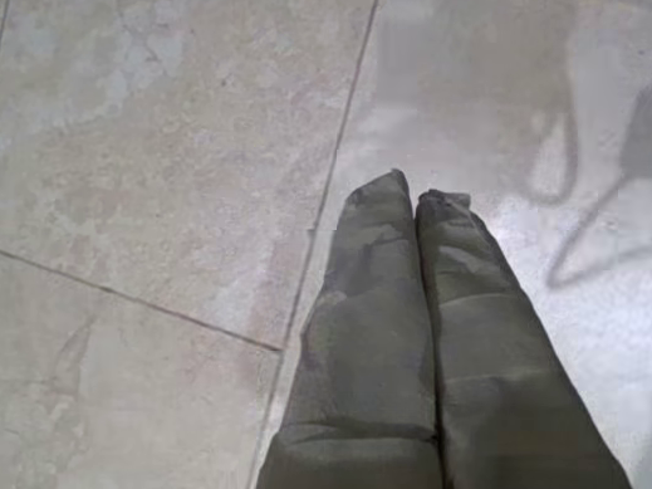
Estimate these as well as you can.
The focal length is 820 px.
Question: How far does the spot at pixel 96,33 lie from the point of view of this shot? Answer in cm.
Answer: ~74.7 centimetres

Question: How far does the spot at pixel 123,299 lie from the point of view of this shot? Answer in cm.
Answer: ~75.6 centimetres

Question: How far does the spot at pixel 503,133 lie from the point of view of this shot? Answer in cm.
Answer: ~64.5 centimetres

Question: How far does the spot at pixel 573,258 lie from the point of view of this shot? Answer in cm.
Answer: ~63.7 centimetres

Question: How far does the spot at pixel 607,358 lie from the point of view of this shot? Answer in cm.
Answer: ~63.6 centimetres

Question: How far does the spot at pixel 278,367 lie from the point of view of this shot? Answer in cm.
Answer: ~72.0 centimetres

